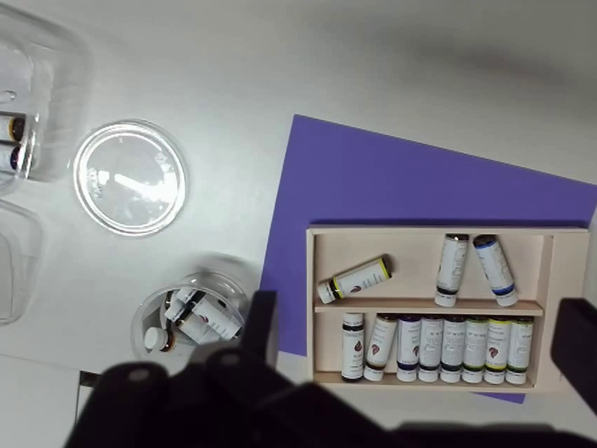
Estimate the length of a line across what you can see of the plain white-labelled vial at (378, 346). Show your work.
Actual size ≈ 7.8 cm
Opposite edges: (370, 380), (387, 314)
Size in pixels = √((387 − 370)² + (380 − 314)²) = 68 px
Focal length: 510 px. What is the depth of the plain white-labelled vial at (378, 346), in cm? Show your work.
Distance from the camera = focal length × actual size ÷ size in pixels = 510 × 7.8 ÷ 68 = 58.5 cm
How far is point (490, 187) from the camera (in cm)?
53.6
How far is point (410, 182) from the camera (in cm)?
53.5
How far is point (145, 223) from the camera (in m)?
0.548
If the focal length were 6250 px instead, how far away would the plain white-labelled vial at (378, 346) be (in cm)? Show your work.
Distance from the camera = focal length × actual size ÷ size in pixels = 6250 × 7.8 ÷ 68 = 716.9 cm
